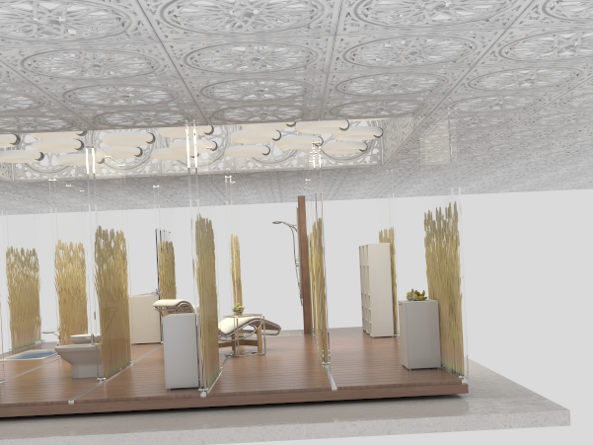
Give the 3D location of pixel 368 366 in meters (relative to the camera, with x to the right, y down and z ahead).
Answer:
(0.81, 1.63, 9.79)

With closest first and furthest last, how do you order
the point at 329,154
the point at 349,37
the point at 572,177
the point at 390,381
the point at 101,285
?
the point at 349,37, the point at 390,381, the point at 101,285, the point at 329,154, the point at 572,177

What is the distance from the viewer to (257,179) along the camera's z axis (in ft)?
52.4

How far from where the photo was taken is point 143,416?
8.08m

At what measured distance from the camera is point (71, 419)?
8.12 metres

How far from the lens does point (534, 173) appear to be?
17239 mm

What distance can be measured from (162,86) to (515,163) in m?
9.03

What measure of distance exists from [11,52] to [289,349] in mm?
6871

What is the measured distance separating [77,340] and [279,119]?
3.77 m

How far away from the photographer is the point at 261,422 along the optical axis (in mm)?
7453

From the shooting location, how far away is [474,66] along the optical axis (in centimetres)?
751

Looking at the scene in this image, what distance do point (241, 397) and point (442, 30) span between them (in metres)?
3.91

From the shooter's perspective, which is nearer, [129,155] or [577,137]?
[577,137]

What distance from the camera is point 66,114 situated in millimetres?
8903

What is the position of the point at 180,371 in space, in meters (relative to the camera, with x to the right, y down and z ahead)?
(-1.16, 1.48, 8.64)

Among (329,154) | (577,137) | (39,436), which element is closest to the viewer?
(39,436)

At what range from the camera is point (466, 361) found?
8.30 meters

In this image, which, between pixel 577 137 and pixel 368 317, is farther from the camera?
pixel 368 317

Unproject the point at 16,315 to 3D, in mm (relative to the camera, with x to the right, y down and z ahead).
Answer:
(-4659, 1548, 14587)

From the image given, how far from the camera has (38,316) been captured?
52.1 ft

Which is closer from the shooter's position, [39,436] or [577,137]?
[39,436]

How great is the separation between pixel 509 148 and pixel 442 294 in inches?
190

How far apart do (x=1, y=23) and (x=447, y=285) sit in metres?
4.96
